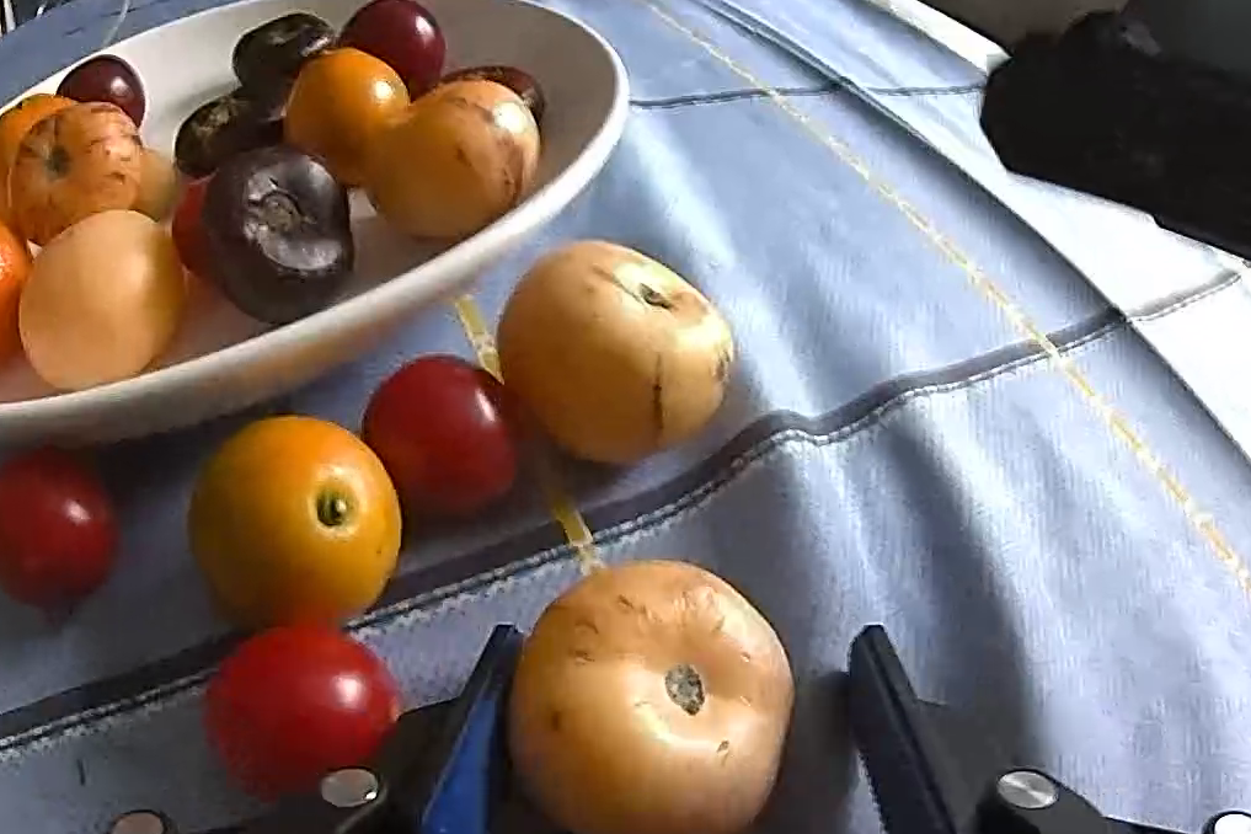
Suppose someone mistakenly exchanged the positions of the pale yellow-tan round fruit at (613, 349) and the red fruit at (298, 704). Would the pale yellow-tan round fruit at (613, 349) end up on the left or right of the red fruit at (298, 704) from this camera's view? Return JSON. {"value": "left"}
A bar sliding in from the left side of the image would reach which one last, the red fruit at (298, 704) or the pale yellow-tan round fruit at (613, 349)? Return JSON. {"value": "the pale yellow-tan round fruit"}
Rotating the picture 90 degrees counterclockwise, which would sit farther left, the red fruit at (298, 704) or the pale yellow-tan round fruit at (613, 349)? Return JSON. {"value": "the pale yellow-tan round fruit"}
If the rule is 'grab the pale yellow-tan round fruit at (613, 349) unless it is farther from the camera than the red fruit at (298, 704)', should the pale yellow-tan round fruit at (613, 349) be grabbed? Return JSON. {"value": "no"}
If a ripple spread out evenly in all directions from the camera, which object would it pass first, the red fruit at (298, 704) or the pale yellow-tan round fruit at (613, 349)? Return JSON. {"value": "the red fruit"}
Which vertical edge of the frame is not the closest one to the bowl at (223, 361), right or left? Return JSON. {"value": "right"}
